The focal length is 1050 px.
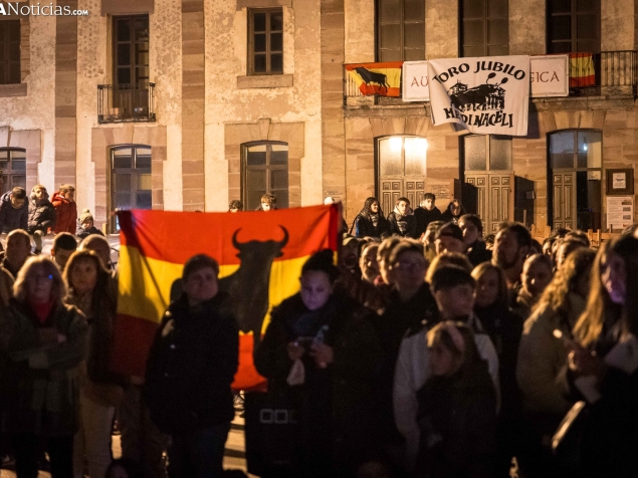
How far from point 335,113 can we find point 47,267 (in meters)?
17.1

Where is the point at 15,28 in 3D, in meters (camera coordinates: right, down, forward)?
(-7.33, -5.08, 25.25)

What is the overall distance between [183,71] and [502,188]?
769 centimetres

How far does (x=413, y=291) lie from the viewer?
21.7 feet

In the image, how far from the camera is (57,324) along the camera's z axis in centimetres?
667

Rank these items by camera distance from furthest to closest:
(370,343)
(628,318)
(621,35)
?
1. (621,35)
2. (370,343)
3. (628,318)

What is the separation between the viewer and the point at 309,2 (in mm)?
23593

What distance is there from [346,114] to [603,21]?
19.3 ft

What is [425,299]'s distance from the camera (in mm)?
6541

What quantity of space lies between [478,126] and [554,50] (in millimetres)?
2498

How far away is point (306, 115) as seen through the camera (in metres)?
23.6

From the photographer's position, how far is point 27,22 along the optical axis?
24.7 meters

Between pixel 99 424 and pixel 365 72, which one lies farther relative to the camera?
pixel 365 72

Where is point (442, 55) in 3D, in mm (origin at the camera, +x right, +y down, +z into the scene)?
(2715, -4029, 23054)

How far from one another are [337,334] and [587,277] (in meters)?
1.51

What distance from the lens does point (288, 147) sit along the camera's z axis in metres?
23.7

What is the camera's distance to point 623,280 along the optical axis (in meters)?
4.89

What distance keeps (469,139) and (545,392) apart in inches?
702

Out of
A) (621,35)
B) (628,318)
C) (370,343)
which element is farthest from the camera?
(621,35)

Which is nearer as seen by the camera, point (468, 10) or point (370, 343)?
point (370, 343)

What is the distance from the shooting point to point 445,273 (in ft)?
19.7

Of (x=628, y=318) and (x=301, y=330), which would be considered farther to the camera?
(x=301, y=330)

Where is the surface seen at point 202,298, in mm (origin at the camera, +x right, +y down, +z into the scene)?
(-708, 363, 6358)
